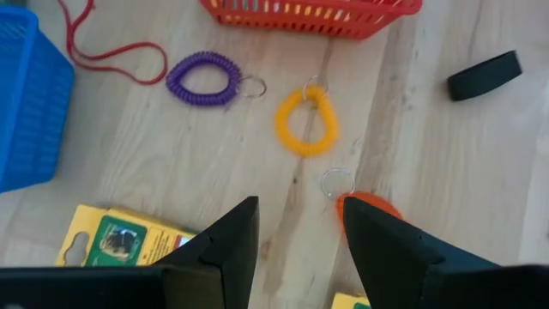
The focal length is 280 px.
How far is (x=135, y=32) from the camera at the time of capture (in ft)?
0.719

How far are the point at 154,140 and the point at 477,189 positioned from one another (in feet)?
0.844

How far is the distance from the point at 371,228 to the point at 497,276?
4.1 cm

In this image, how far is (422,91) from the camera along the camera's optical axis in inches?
8.92

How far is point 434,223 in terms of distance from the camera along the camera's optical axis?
216 mm

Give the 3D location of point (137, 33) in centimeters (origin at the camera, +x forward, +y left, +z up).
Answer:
(21.9, 11.1, 9.9)

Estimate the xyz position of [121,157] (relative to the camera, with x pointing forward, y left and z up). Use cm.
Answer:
(20.9, 11.8, 0.0)

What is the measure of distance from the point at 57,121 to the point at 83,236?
85 millimetres

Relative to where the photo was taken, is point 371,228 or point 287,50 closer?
point 371,228

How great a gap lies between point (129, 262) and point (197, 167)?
0.263ft

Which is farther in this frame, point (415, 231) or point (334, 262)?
point (334, 262)

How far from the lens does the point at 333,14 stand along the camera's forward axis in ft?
0.607

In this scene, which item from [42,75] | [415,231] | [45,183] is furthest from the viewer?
[45,183]

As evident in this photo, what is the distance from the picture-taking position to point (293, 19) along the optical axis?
196mm

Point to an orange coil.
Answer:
(382, 204)

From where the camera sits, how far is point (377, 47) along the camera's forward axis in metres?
0.228

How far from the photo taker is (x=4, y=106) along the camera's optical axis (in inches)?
8.14

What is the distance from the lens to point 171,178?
0.209m
